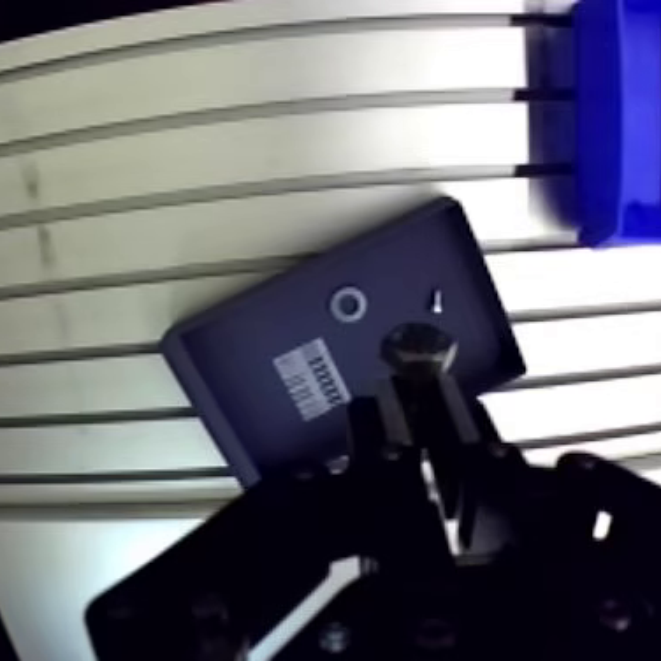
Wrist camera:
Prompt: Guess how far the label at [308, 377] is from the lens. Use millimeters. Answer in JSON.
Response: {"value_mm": 455}

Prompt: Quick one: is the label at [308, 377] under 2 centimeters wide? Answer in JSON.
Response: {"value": false}

